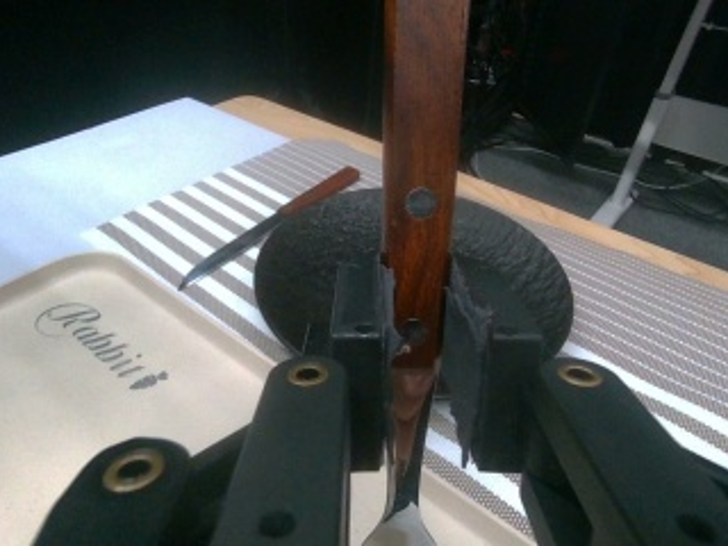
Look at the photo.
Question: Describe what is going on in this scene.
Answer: A dark two-fingered gripper is holding a metal utensil by its brown wooden handle. Behind it, a round black plate and a small knife lie on a striped mat, with a cream tray to the left. The background beyond the table is mostly dark.

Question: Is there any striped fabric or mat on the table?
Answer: Yes, a striped placemat is spread on the table.

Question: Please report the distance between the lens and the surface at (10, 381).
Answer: Estimated at 27.1cm.

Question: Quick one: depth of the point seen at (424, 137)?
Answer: 7.9cm or so.

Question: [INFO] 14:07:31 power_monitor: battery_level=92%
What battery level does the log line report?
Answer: The log line reports a battery level of 92%.

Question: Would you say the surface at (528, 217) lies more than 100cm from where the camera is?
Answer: no

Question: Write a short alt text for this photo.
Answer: A dark gripper holds a wooden-handled metal utensil above a table set with a tray, a plate and a knife.

